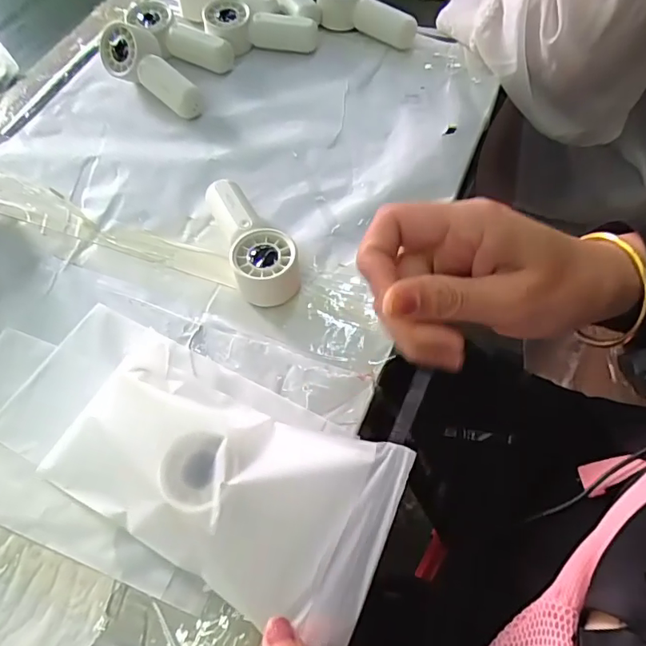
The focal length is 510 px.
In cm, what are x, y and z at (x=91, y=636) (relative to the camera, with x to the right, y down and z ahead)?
(-12.3, 16.6, 27.1)

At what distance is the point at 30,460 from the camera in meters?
0.317

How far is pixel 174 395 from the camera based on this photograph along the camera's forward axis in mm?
313

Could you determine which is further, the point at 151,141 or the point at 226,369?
the point at 151,141

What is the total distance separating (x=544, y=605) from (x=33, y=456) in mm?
321

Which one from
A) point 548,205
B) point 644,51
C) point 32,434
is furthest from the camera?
point 548,205

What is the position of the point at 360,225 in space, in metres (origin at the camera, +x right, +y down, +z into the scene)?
(0.029, -0.077, 0.403)

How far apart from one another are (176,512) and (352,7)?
0.501 metres

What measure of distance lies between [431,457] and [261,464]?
9.97 inches

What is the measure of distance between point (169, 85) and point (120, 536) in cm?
37.5

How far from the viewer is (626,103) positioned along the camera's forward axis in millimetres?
487

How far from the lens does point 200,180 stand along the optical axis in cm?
43.0

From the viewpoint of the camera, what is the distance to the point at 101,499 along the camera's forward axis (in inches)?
11.80

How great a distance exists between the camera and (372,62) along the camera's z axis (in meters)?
0.509

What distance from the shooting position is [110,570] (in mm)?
286

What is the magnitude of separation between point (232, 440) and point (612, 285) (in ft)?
0.698

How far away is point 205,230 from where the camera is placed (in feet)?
1.342

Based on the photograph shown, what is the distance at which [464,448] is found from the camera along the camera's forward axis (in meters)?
0.471

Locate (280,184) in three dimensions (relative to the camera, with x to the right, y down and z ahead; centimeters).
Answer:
(-3.6, -11.7, 43.3)

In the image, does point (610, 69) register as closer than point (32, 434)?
No

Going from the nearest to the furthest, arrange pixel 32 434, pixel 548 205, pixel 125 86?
pixel 32 434, pixel 125 86, pixel 548 205

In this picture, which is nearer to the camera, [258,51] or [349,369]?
[349,369]

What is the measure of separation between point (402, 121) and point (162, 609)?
41.9 centimetres
